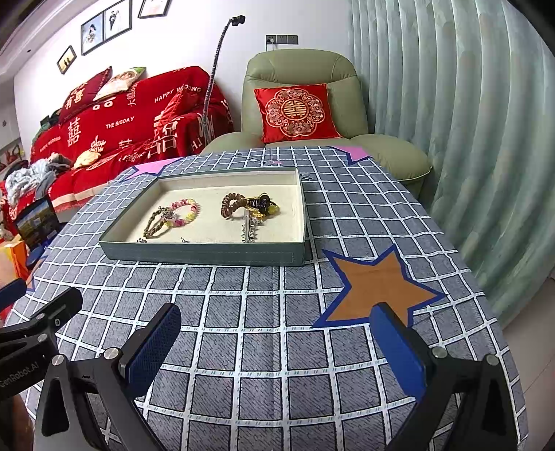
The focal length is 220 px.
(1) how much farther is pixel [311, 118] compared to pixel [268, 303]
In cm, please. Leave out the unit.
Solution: 85.5
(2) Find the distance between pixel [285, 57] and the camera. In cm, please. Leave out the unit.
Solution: 113.6
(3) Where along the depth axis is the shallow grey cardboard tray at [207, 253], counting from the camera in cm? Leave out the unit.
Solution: 24.4
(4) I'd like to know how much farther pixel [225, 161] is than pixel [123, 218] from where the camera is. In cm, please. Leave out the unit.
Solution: 23.9
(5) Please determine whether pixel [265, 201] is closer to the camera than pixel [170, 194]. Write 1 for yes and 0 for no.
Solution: 1
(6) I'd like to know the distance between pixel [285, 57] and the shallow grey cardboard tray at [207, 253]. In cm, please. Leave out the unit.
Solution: 142.9
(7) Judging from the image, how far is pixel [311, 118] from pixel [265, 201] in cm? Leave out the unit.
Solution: 93.2
